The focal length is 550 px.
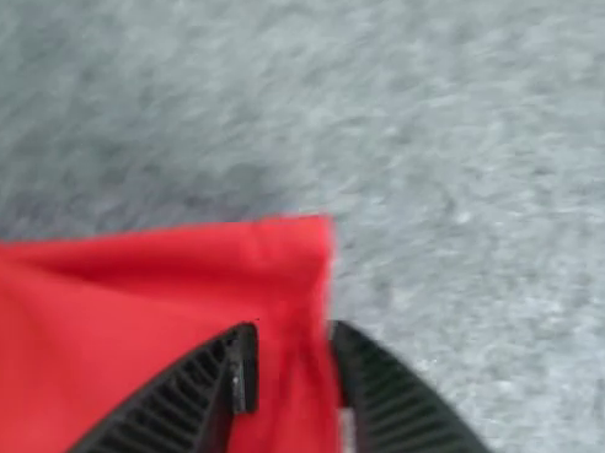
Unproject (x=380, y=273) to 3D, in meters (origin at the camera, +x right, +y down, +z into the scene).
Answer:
(0.023, 0.014, 0.161)

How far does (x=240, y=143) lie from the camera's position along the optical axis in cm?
16.8

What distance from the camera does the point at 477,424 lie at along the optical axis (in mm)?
156

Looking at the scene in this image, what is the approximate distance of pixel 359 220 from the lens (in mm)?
163

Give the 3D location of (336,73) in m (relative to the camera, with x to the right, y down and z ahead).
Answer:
(0.010, -0.046, 0.166)

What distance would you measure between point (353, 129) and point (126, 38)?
75 mm

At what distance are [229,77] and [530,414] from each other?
0.434 ft

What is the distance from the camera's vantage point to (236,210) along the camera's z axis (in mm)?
167

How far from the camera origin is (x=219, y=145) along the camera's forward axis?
0.169 metres

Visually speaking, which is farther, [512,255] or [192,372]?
[512,255]

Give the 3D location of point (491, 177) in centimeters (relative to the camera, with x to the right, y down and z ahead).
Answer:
(5.5, -1.4, 16.0)

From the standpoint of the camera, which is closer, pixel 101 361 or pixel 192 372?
pixel 192 372

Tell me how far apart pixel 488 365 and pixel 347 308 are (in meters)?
0.044

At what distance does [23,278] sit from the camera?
0.148m

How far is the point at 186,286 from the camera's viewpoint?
0.149 m

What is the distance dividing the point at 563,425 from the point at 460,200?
7.0cm

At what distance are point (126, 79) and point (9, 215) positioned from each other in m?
0.055

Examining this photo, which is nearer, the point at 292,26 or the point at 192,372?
the point at 192,372

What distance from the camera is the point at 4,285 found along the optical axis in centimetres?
14.8

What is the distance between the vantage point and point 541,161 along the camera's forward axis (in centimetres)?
15.8
